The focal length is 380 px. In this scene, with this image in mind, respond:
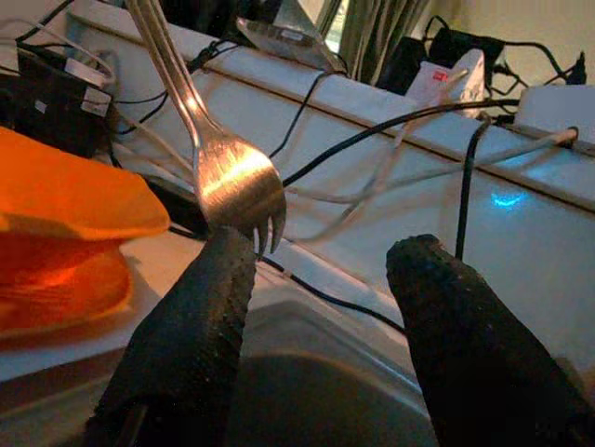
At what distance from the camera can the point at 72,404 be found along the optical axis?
16.3 cm

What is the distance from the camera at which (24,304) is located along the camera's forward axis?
194 mm

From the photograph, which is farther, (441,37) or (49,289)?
(441,37)

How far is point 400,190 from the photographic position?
39.4 cm

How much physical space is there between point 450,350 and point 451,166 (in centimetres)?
28.3

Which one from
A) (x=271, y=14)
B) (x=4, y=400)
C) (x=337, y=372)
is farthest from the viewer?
(x=271, y=14)

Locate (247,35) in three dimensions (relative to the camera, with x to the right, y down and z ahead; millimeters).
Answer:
(-61, -219, 446)

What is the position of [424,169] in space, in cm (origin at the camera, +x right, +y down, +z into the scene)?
(12.9, -5.1, 38.5)

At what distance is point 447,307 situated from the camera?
0.075 metres

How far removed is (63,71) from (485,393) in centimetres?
64.6

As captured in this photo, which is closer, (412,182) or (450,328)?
(450,328)

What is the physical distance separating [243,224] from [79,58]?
0.686 meters

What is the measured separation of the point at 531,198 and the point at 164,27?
34.3 centimetres

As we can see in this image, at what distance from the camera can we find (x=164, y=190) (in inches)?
18.56

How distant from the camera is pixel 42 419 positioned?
0.152 meters

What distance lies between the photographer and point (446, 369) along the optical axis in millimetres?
73

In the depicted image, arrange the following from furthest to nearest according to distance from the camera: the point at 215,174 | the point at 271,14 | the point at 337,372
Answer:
the point at 271,14, the point at 337,372, the point at 215,174

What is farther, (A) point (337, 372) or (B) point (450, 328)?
(A) point (337, 372)

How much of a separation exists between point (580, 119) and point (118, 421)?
1.231ft

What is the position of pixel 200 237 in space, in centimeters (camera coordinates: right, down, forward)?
(-11.5, 2.1, 44.1)

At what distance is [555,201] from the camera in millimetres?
333

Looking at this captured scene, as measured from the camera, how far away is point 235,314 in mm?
75

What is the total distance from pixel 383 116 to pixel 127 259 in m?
0.284
